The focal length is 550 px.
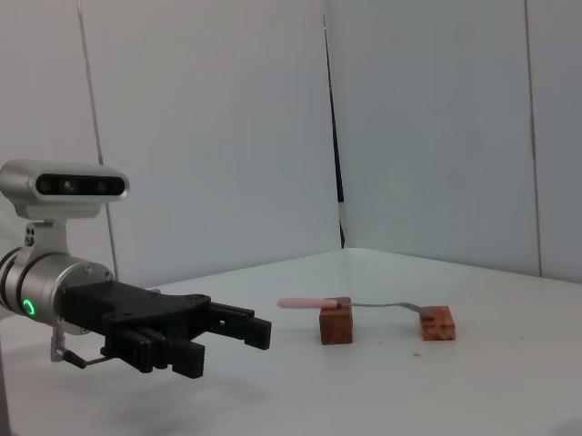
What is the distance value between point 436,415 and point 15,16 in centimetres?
73.2

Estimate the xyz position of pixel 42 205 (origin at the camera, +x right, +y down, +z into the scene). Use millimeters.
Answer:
(-185, -10, 404)

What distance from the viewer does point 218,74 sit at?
2.900ft

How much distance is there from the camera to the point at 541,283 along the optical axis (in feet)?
2.211

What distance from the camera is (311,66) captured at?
0.958 meters

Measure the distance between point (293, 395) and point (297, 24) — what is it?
69.7 centimetres

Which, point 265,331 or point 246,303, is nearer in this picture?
point 265,331

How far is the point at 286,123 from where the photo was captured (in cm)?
94.5

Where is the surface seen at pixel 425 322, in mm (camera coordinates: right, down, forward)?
(122, 98, 527)

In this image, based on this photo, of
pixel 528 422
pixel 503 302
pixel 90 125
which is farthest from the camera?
pixel 90 125

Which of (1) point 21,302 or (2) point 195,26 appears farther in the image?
(2) point 195,26

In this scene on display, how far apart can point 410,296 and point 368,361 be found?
21.2 centimetres

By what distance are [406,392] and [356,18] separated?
67.6 cm

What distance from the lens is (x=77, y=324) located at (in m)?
0.380

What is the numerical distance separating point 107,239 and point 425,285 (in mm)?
466

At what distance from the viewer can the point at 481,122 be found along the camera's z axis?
739 mm

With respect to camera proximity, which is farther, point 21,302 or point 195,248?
point 195,248

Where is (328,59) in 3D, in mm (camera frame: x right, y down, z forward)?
(56, -282, 974)

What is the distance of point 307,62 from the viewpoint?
954 millimetres

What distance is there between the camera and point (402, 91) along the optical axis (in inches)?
33.40

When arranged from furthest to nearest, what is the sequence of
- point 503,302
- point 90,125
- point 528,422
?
1. point 90,125
2. point 503,302
3. point 528,422

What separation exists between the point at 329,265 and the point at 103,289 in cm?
52.4

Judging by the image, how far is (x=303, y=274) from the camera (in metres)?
0.835
